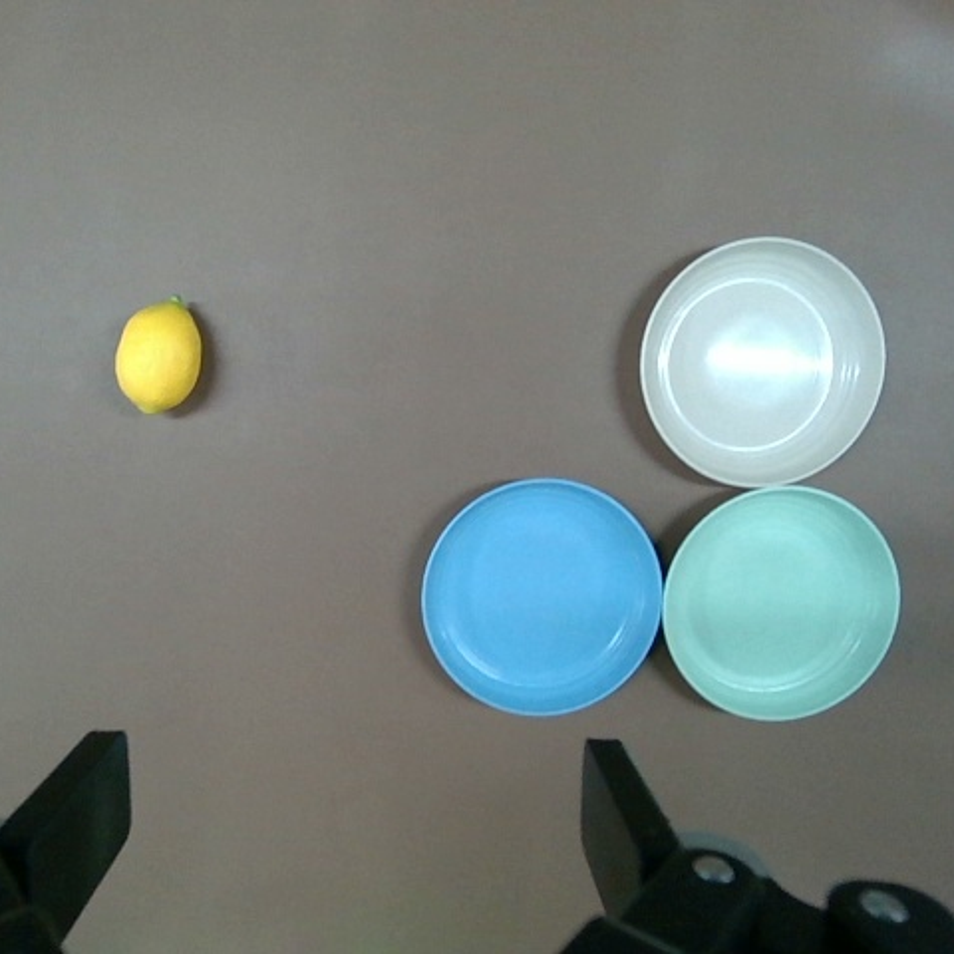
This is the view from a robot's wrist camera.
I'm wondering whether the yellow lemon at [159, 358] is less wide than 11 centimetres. yes
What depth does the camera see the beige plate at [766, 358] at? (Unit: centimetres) ~62.8 centimetres
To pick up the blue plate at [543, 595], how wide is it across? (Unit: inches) ~7.8 inches
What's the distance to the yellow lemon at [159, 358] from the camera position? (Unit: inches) ~22.6 inches
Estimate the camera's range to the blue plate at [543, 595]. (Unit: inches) ~25.5 inches
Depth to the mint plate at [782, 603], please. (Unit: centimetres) ~64.8 centimetres
